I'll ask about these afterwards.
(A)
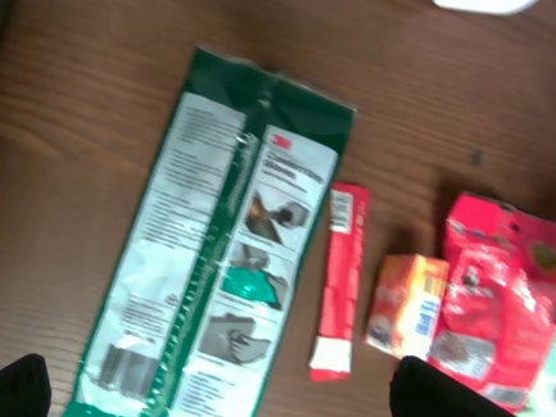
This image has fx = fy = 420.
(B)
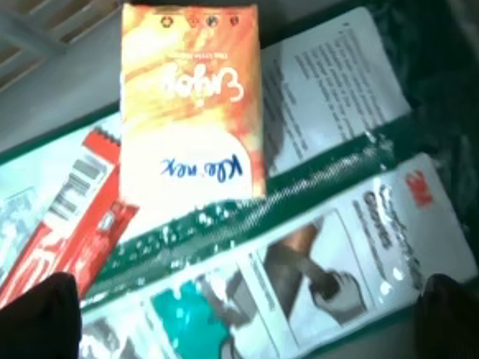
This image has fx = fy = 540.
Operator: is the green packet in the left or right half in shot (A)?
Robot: left
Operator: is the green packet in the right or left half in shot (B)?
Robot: right
